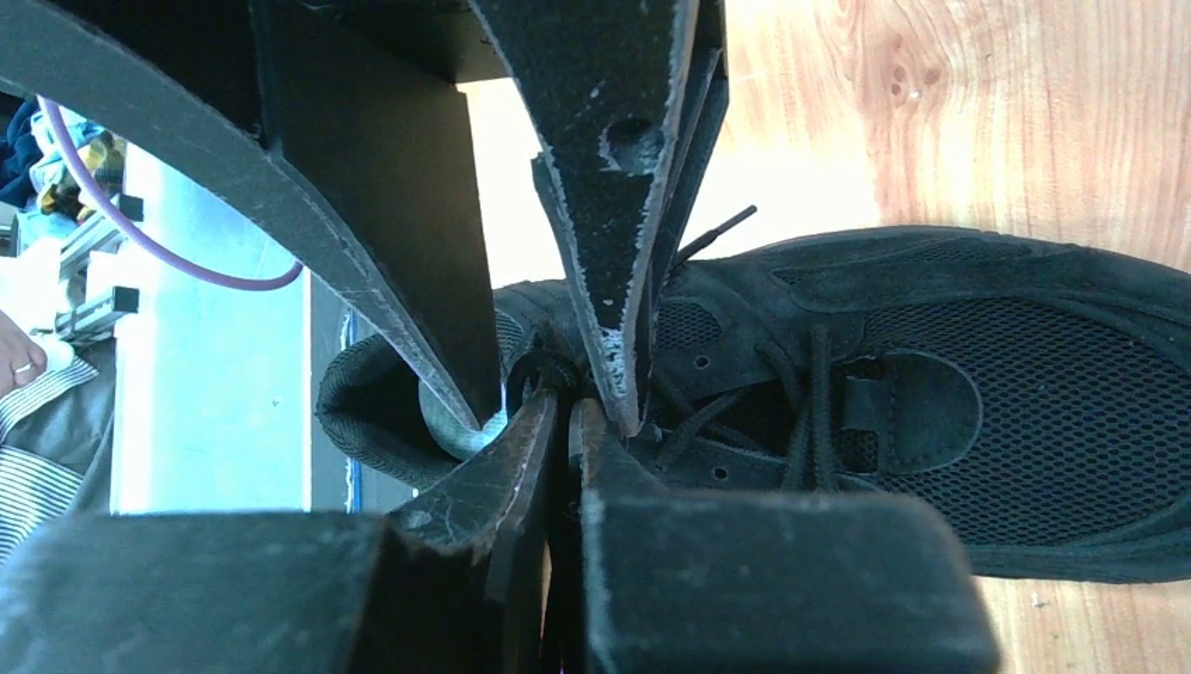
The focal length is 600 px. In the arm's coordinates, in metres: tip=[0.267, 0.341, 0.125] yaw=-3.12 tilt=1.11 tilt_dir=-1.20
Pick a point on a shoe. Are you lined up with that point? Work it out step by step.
Shoe: pixel (948, 365)
Going straight down, the gripper lands at: (738, 407)
Gap right in the image ≈ 0.080 m
Gap up in the image ≈ 0.008 m
Image right, in the arm's axes = (cos(yaw), sin(yaw)) = (cos(-3.12), sin(-3.12)) = (-1.000, -0.022)
Image up, in the arm's axes = (-sin(yaw), cos(yaw)) = (0.022, -1.000)
Move = gap right × image right + gap up × image up = 0.080 × (-1.000, -0.022) + 0.008 × (0.022, -1.000) = (-0.080, -0.010) m
Goal = tip + move = (0.267, 0.341) + (-0.080, -0.010) = (0.187, 0.331) m
Distance to move = √((-0.080)² + (-0.010)²) = 0.081 m
Lined up (within 0.02 m)? 0.081 ≥ 0.02, so no
